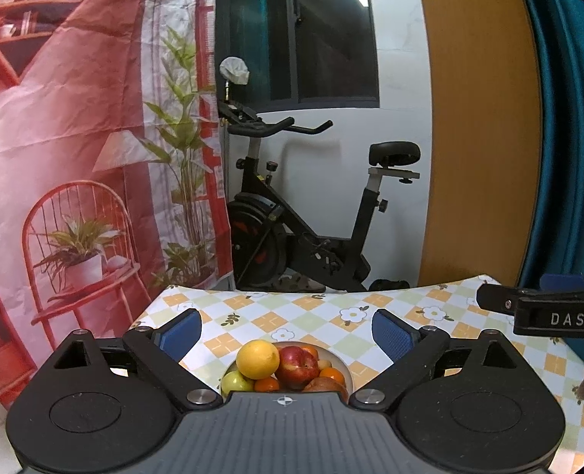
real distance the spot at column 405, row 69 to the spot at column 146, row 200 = 122.7 cm.
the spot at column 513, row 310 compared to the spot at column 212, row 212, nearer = The spot at column 513, row 310.
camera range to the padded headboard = Padded headboard not found.
